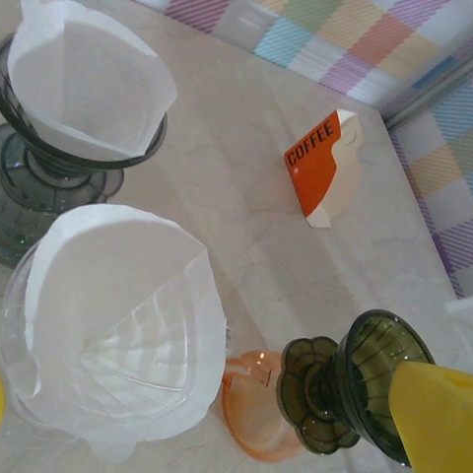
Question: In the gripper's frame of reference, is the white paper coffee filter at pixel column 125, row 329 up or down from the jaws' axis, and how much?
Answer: down 7.7cm

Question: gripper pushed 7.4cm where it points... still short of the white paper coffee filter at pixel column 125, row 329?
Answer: yes

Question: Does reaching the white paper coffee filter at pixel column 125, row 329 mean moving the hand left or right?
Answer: left

